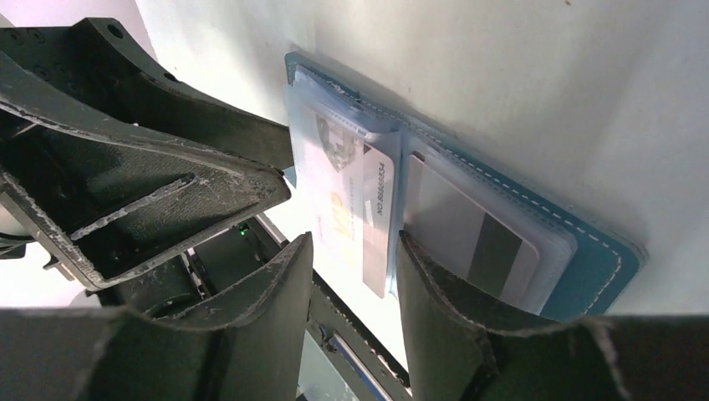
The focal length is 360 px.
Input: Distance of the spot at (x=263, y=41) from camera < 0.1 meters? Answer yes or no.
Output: no
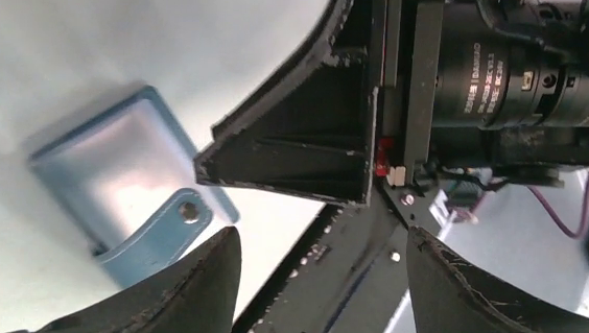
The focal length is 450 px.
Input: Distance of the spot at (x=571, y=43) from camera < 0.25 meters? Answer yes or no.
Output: yes
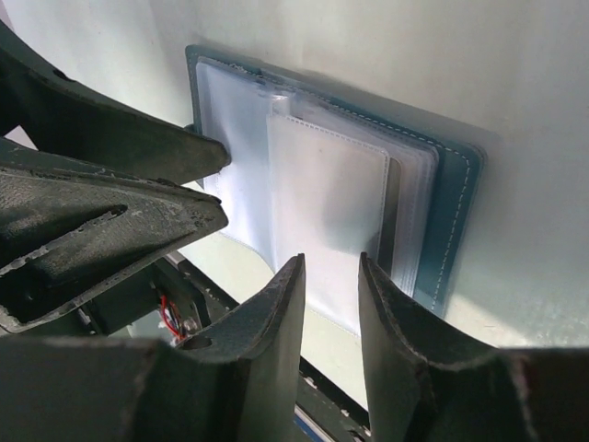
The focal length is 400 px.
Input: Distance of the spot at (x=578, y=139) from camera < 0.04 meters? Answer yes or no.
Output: no
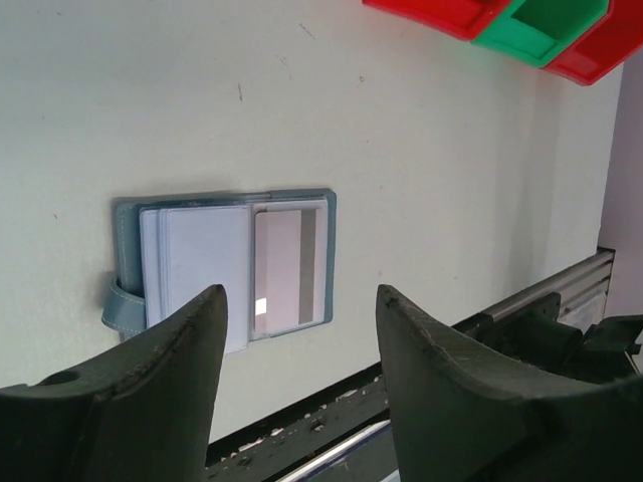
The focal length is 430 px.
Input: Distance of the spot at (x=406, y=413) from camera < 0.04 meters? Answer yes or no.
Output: no
